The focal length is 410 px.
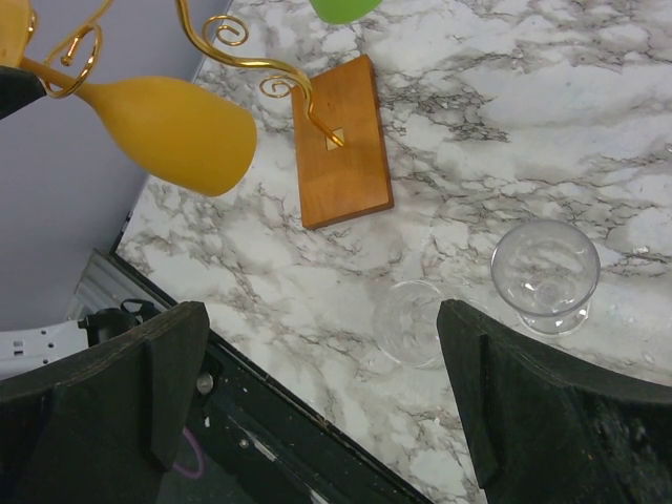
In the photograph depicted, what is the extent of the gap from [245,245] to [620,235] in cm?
45.4

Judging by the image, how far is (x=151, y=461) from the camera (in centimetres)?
10.4

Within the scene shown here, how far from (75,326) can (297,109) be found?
39.4cm

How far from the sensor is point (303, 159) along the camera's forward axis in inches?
21.71

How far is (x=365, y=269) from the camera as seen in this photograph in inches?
19.71

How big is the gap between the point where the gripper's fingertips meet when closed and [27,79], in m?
0.19

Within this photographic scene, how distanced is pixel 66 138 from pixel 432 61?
1.885 feet

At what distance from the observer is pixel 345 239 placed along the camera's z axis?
0.52 metres

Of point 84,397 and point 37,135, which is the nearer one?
point 84,397

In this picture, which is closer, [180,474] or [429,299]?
[429,299]

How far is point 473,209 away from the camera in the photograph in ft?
1.49

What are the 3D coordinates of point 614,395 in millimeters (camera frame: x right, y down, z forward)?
(41, 21, 61)

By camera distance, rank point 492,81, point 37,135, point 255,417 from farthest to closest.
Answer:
point 37,135
point 255,417
point 492,81

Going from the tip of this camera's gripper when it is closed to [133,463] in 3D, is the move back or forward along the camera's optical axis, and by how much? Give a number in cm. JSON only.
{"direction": "back", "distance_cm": 5.4}

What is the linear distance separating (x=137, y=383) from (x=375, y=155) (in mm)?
441

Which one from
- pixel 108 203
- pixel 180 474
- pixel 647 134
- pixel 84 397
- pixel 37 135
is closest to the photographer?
pixel 84 397

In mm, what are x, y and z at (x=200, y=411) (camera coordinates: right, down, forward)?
(-196, 221, 578)

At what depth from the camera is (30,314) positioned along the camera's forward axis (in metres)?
0.72

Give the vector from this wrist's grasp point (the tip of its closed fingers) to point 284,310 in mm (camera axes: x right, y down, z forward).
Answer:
(-66, 54, 396)

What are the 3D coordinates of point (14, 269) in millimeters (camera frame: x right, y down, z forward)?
(-534, 25, 670)

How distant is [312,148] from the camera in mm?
548

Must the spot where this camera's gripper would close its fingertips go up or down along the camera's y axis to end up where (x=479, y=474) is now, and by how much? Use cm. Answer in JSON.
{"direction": "down", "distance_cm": 3.9}

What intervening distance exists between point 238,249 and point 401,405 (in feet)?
1.03

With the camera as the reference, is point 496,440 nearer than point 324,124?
Yes

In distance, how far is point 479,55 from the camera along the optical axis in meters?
0.49

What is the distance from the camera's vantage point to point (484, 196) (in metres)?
0.45

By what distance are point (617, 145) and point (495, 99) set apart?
0.14 meters
